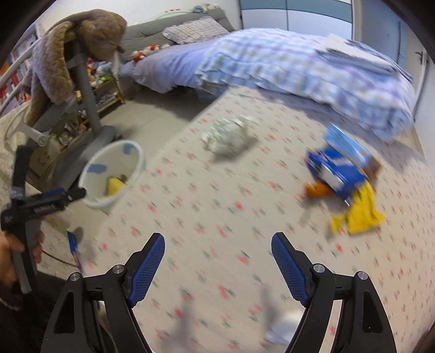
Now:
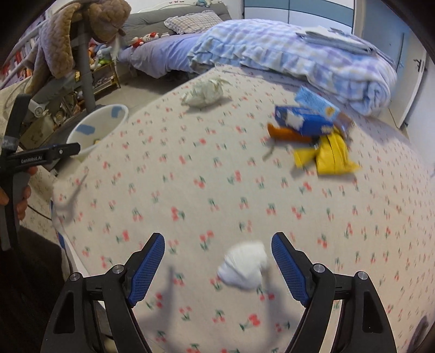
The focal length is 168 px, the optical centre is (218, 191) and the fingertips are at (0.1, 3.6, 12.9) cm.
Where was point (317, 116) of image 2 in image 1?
[350, 167]
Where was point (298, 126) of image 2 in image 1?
[336, 188]
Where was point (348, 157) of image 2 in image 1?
[375, 205]
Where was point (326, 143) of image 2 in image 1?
[357, 197]
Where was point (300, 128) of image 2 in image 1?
[338, 190]
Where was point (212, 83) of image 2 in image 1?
[238, 125]
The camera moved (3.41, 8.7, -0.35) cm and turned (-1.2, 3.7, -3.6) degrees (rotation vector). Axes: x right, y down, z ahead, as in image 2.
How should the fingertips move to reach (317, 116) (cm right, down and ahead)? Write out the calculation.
Same point in image 1: (350, 167)
Lens distortion: too large to triangulate
Depth by eye ≈ 19.9 cm
Right of the camera ≈ 14.5 cm
Down from the camera ≈ -11.1 cm
From the fingertips = (right, down, depth) - fingertips = (14.5, -11.1, 19.9) - (0.1, 3.6, 12.9) = (14.4, -14.7, 7.0) cm
Is that point where the fingertips would close? no
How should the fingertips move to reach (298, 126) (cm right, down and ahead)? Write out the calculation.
Same point in image 1: (336, 188)
Lens distortion: too large to triangulate
Depth by eye ≈ 19.5 cm
Right of the camera ≈ 10.7 cm
Down from the camera ≈ -8.6 cm
From the fingertips = (right, down, depth) - fingertips = (10.7, -8.6, 19.5) - (0.1, 3.6, 12.9) = (10.6, -12.2, 6.6) cm
Is that point where the fingertips would close? no
